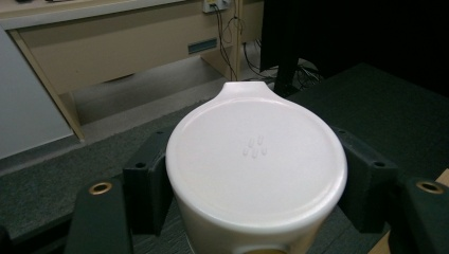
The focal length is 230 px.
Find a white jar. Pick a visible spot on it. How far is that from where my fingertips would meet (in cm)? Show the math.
Where the fingertips would meet: at (244, 142), depth ~ 11.4 cm
White jar: at (256, 158), depth ~ 7.7 cm
Ahead = object depth - fingertip depth = 7.7 - 11.4 = -3.7 cm
Right of the fingertips ~ 0.1 cm
Down from the fingertips ~ 0.3 cm
Total distance = sqrt(ahead**2 + right**2 + down**2) = sqrt((-3.7)**2 + 0.1**2 + 0.3**2) = 3.7 cm
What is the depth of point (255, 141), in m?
0.082
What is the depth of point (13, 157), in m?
1.276
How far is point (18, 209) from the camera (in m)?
1.139
